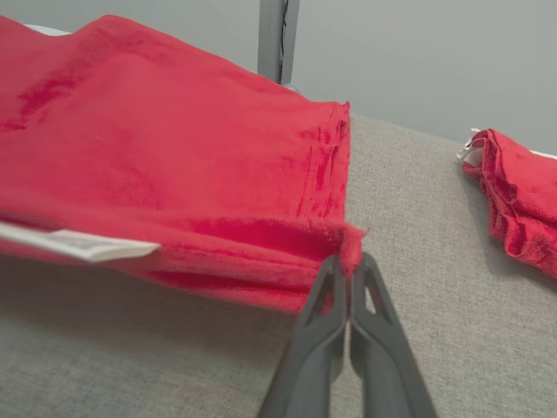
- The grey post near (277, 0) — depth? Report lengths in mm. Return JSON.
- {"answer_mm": 650}
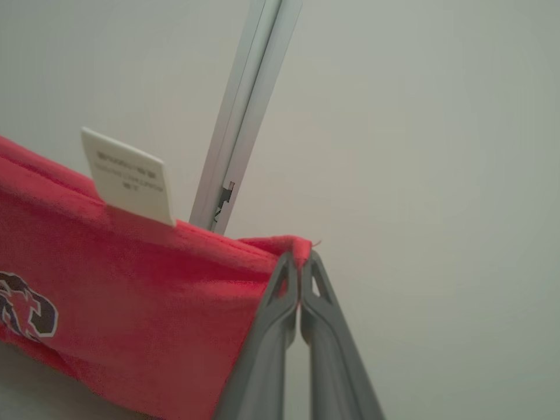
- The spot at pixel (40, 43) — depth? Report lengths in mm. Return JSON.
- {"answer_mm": 531}
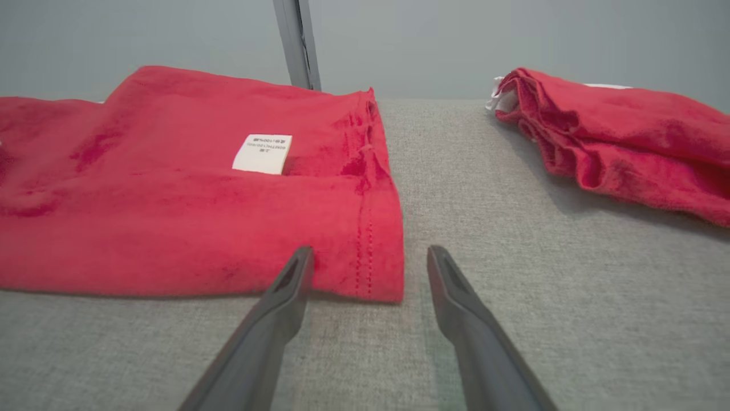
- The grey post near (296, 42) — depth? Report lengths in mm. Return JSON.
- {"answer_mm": 563}
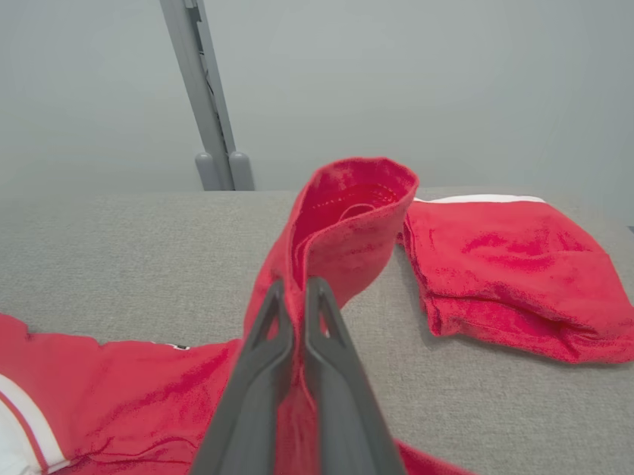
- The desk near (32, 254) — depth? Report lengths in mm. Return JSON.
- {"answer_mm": 358}
